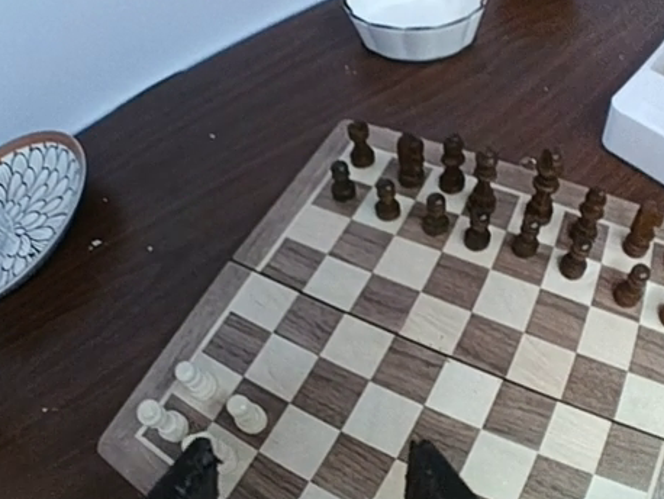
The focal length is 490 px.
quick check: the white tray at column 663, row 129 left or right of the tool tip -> Right
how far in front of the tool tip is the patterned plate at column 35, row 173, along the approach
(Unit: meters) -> Roughly 0.345 m
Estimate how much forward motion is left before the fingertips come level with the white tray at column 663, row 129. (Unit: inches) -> Roughly 8.4 in
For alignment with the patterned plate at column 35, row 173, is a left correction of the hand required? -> Yes
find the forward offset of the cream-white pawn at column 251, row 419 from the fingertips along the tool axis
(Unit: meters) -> Roughly 0.096 m
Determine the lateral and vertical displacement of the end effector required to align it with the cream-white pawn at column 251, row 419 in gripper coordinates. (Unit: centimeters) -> Left by 3.0 cm and down by 9.7 cm
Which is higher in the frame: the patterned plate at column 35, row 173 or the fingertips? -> The patterned plate at column 35, row 173
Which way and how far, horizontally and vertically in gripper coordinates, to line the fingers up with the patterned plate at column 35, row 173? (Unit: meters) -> Left by 0.276 m and down by 0.059 m
